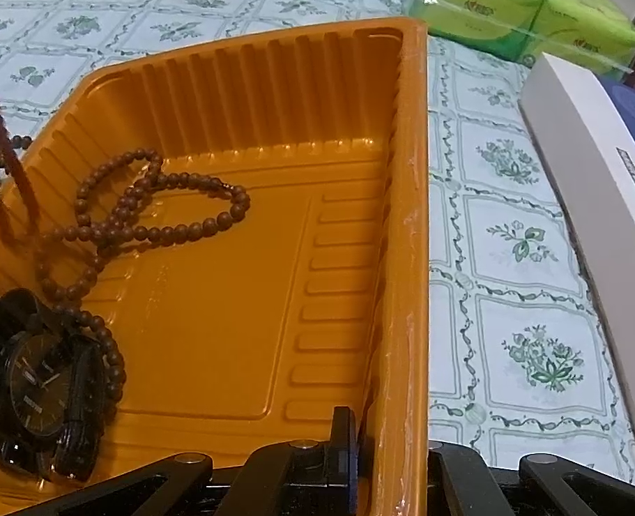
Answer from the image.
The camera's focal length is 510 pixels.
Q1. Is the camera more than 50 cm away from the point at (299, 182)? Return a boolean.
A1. False

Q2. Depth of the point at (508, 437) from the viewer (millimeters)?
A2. About 238 mm from the camera.

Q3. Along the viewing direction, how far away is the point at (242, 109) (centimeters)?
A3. Maybe 28.5 cm.

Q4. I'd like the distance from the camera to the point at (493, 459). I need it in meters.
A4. Roughly 0.228 m from the viewpoint.

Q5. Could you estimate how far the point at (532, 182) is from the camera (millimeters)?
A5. Roughly 367 mm.

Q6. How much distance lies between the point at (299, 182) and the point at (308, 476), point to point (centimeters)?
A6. I get 19.8 cm.

